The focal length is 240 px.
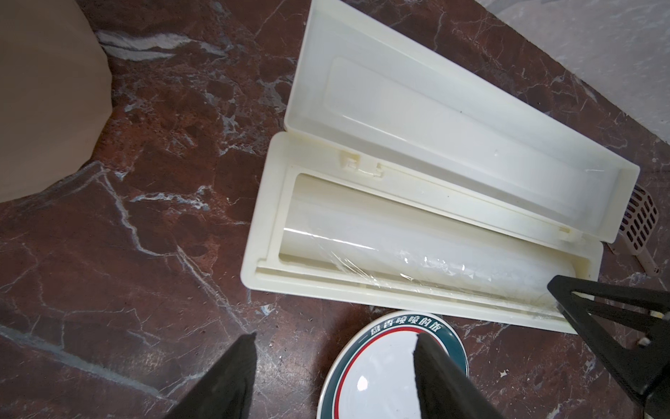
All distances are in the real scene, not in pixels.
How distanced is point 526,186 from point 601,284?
87mm

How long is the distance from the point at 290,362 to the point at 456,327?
0.202 m

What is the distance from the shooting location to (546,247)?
232 mm

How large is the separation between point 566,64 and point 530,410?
461 mm

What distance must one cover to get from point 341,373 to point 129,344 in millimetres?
186

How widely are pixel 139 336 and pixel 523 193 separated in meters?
0.340

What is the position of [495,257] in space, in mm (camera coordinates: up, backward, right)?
(-39, -211, 141)

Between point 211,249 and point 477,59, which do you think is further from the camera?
point 477,59

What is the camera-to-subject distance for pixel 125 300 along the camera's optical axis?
0.622 feet

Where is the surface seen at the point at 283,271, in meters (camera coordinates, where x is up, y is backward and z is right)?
(-0.036, -0.148, -0.032)

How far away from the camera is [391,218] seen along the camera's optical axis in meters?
0.170

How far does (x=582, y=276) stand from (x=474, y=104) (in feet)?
0.699

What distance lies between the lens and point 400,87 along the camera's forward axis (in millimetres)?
162

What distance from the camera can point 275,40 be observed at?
21.3 cm

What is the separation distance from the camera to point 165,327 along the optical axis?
0.199 metres

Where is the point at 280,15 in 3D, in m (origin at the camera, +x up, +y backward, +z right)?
(0.161, -0.213, -0.048)

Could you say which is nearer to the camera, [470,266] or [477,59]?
[470,266]

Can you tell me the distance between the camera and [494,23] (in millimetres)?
285

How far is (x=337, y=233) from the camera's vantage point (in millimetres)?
157

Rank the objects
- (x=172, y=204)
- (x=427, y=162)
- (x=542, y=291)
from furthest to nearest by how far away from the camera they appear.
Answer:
(x=542, y=291) > (x=172, y=204) > (x=427, y=162)

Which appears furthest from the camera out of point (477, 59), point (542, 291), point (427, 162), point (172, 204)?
point (477, 59)

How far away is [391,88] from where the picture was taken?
0.161m

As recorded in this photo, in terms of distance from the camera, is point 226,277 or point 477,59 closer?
point 226,277
